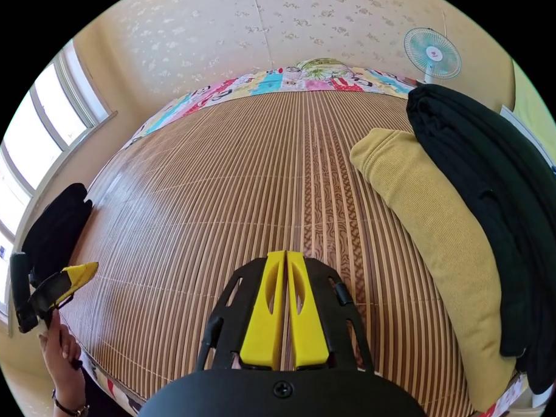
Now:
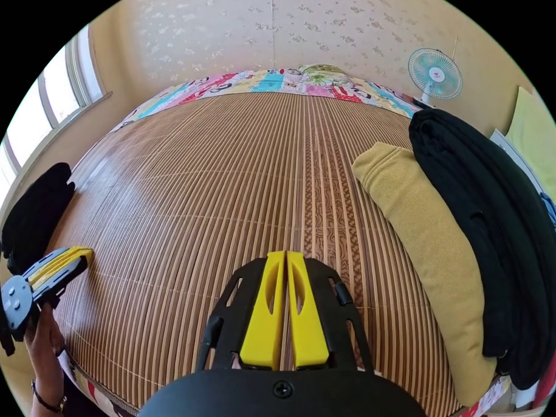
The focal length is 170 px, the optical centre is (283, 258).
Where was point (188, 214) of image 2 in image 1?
[193, 221]
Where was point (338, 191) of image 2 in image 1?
[337, 184]
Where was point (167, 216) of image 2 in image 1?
[175, 224]
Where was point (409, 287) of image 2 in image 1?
[418, 280]
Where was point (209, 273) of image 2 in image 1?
[213, 275]
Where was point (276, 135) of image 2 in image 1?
[275, 135]
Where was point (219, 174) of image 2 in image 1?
[221, 180]
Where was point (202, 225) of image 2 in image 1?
[206, 230]
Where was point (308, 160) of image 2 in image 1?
[307, 156]
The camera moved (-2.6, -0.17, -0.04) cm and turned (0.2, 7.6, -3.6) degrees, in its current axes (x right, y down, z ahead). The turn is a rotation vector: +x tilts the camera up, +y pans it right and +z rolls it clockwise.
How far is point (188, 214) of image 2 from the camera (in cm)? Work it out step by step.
In image 1: (193, 221)
Lens distortion: too large to triangulate
Depth by eye ≈ 20.3 cm
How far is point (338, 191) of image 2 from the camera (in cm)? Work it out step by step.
In image 1: (337, 184)
Lens distortion: too large to triangulate
Depth by eye ≈ 22.4 cm
